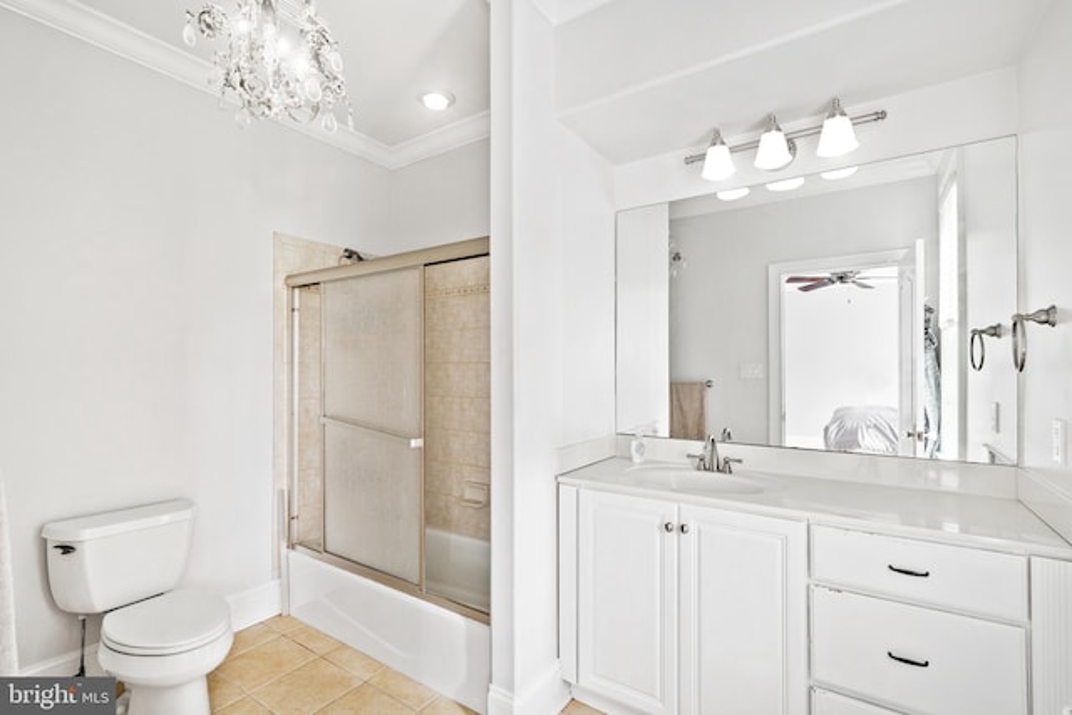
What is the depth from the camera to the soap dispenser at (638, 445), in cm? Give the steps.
Edges: (639, 427), (636, 463)
Actual span across the view ≈ 15.8 cm
Span in pixels = √((639 − 636)² + (463 − 427)²) = 36 px
Focal length ≈ 510 px
Distance = focal length × actual span ÷ span in pixels = 510 × 15.8 ÷ 36 = 223.8 cm
